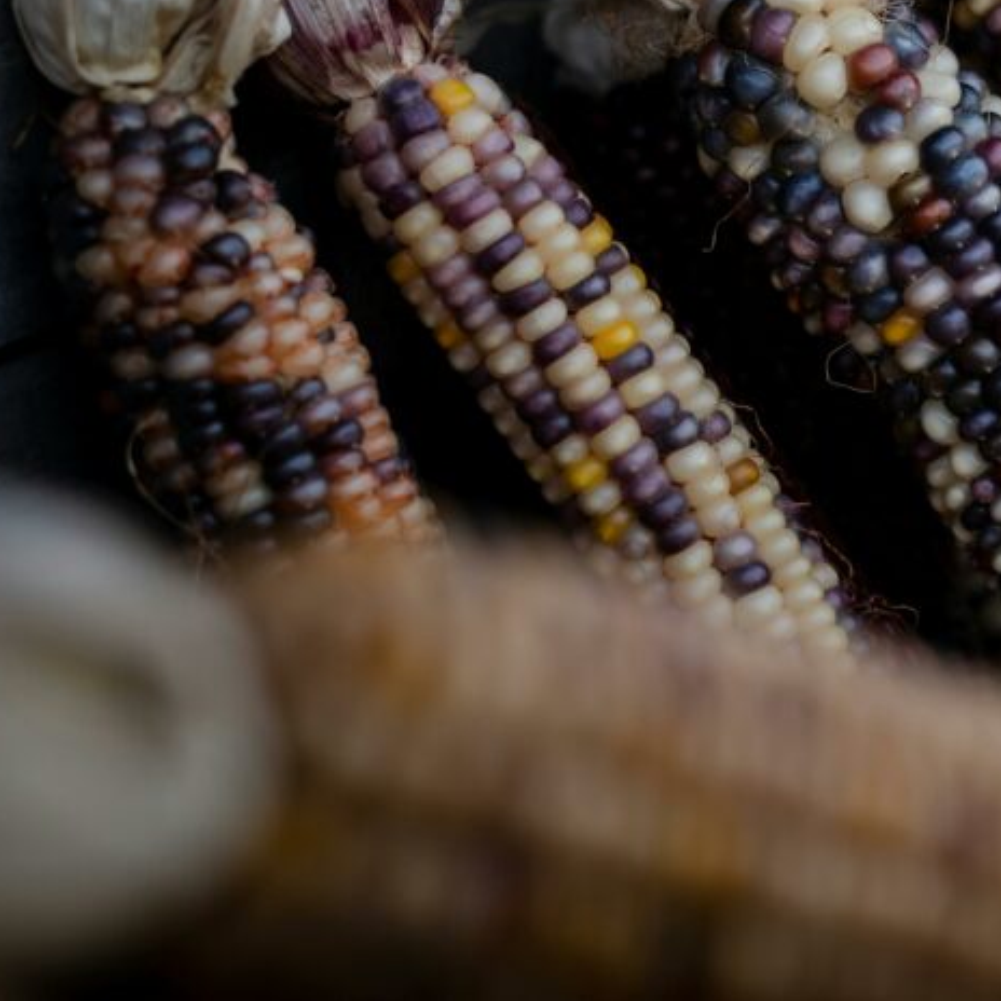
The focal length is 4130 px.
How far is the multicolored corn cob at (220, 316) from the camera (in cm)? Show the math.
Opposite edges: (129, 93), (303, 537)
Actual size ≈ 6.8 cm
Apparent size = √((303 - 129)² + (537 - 93)²) = 477 px
Depth = focal length · actual size / apparent size = 4130 · 6.8 / 477 = 58.9 cm
